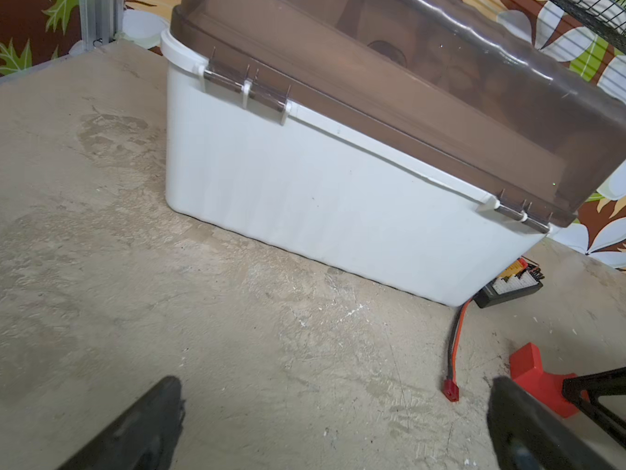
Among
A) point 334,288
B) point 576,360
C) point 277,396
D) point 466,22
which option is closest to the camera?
point 466,22

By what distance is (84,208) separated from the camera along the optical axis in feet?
0.831

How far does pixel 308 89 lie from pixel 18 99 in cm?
29.0

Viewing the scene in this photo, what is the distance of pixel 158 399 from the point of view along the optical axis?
87mm

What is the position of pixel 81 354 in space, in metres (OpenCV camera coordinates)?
(-0.131, 0.063, 0.192)

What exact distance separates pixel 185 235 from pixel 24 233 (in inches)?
3.88

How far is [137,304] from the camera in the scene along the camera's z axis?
8.68 inches

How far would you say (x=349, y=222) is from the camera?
259mm

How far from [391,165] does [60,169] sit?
0.873 ft

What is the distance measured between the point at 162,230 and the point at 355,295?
0.176 metres

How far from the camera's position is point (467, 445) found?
240 mm

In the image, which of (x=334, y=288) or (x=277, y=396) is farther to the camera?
(x=334, y=288)

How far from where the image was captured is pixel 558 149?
203 mm

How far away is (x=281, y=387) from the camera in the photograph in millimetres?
219

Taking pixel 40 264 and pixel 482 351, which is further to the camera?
pixel 482 351

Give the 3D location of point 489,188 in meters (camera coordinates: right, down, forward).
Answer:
(0.132, -0.033, 0.220)

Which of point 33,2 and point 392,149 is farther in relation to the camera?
point 33,2

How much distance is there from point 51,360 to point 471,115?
0.283 meters

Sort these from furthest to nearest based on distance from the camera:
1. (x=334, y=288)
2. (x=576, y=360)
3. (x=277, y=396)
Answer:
(x=576, y=360)
(x=334, y=288)
(x=277, y=396)

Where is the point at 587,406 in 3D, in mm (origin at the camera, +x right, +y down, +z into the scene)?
(243, 141, 263)

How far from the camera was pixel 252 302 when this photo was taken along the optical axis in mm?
253

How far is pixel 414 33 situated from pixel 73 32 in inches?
19.54

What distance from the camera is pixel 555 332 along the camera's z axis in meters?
0.384
